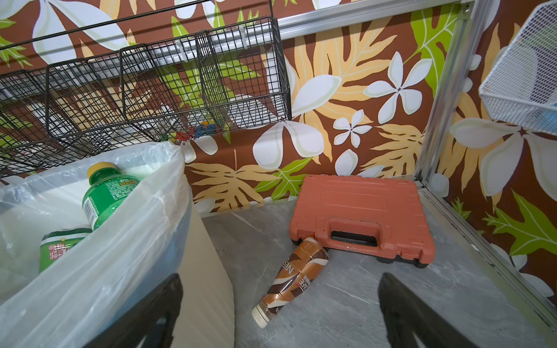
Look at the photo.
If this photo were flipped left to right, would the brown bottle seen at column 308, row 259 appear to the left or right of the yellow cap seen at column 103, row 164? Left.
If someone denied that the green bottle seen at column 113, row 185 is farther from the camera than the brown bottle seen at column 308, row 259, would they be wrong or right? Right.
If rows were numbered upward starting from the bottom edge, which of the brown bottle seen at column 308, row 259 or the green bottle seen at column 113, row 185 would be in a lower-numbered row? The brown bottle.
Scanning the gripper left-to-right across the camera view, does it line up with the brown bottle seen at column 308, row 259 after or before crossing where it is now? After.
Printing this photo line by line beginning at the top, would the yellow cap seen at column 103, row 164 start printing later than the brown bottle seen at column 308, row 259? No.
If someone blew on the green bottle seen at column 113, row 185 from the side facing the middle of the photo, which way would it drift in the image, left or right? Left.
